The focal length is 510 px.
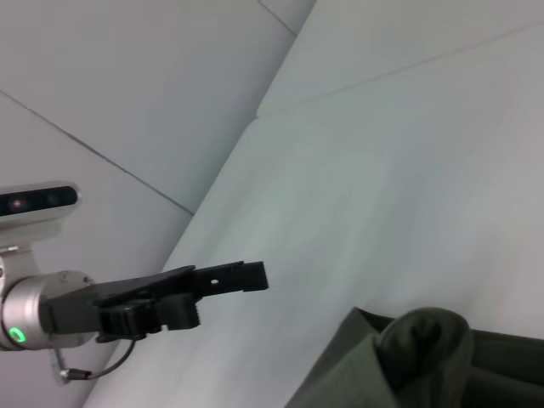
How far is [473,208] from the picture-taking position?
0.38m

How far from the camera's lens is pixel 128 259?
2.861 ft

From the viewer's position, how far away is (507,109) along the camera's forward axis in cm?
40.8

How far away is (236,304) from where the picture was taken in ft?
1.90

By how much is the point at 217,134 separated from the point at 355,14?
0.31 metres

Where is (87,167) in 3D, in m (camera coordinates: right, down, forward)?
(-0.302, -0.062, 0.826)

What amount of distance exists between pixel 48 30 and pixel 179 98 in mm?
219

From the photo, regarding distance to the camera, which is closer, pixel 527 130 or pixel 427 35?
pixel 527 130

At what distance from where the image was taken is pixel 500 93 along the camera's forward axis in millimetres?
424

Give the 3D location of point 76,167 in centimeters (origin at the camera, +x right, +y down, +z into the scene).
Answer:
(-31.6, -6.1, 81.9)

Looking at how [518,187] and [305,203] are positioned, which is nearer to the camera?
[518,187]

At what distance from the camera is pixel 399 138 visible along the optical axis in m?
0.50

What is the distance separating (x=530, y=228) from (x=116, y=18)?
2.338ft

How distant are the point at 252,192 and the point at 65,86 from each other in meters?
0.34

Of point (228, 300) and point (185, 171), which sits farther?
point (185, 171)

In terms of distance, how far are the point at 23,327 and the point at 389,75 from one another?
0.45 m

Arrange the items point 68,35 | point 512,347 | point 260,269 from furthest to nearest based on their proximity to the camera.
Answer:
point 68,35 → point 260,269 → point 512,347

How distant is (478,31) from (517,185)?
0.687 feet

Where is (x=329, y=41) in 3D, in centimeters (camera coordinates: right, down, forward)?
(8.2, -25.8, 80.5)

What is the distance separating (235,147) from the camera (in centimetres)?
88.7

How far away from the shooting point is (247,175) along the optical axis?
2.527 ft

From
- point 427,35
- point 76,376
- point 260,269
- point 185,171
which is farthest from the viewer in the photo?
point 185,171

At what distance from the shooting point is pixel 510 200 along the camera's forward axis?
35.6cm
